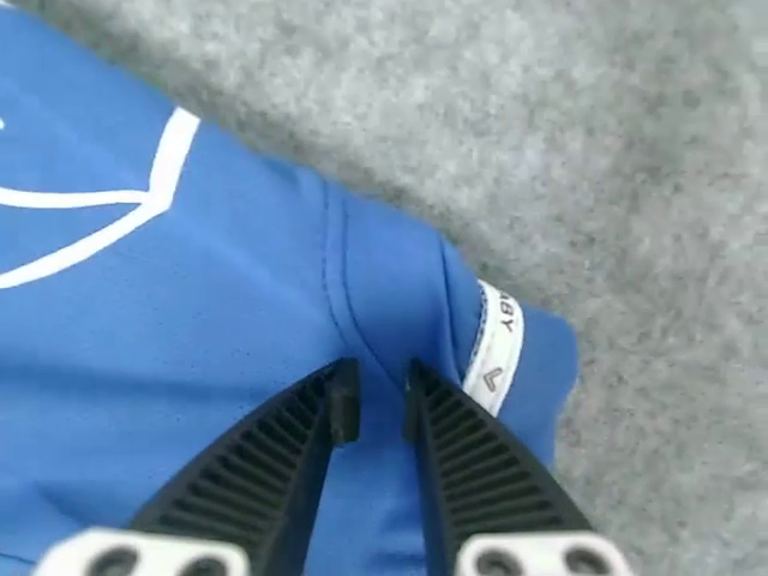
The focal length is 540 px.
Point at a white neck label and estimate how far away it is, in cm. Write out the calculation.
Position in the image: (495, 348)
Opposite edges: (474, 346), (520, 353)
Size in pixels = sqrt((520 - 474)^2 + (353 - 346)^2) = 47 px
Actual size: about 1.1 cm
Depth = focal length * actual size / size in pixels = 540 * 1.1 / 47 = 12.6 cm
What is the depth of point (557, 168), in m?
0.13
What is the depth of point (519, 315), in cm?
12.4
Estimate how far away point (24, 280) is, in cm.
11.2
